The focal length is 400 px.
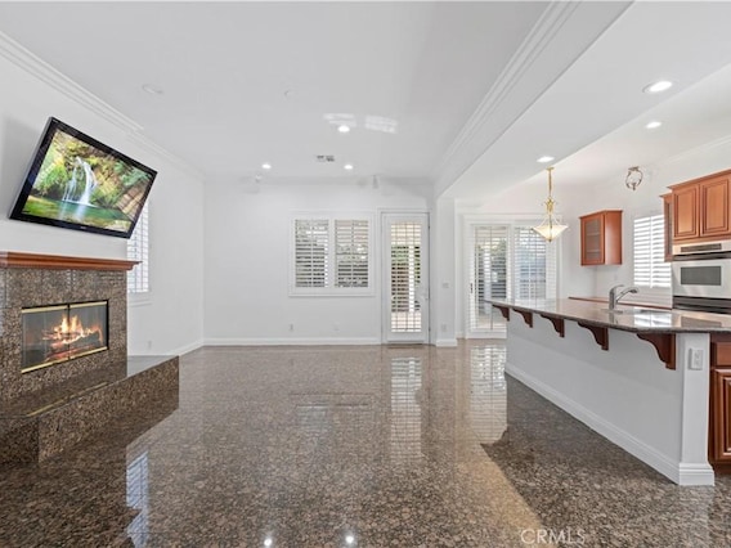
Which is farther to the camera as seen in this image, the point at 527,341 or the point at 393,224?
the point at 393,224

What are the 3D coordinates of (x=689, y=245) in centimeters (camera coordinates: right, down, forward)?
(387, -35, 472)

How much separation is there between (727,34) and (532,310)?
7.40ft

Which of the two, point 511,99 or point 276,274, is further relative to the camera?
point 276,274

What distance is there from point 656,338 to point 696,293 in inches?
121

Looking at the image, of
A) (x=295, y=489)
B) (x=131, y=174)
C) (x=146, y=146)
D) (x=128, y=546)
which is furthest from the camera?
(x=146, y=146)

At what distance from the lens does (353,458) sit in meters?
2.64

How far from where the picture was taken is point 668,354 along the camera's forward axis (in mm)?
2374

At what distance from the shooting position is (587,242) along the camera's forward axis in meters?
7.18

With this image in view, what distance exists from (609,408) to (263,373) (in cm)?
368

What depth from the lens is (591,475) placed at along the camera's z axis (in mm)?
2410

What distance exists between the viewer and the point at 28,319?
308 centimetres

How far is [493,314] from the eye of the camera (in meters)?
7.62

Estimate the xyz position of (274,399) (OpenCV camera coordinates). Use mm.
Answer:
(-889, 1231, 3929)

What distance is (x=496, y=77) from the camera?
10.7ft

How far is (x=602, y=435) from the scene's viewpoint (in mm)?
2975

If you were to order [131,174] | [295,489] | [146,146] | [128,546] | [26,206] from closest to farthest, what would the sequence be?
[128,546] → [295,489] → [26,206] → [131,174] → [146,146]

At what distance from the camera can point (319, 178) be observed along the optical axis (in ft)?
22.2

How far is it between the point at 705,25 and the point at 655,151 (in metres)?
3.95

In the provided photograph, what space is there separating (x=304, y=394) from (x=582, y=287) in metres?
5.97

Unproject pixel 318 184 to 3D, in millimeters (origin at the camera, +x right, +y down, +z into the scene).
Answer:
(-817, -1565, 6980)

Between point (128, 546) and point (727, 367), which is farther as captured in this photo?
point (727, 367)

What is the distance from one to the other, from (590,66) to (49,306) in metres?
4.27
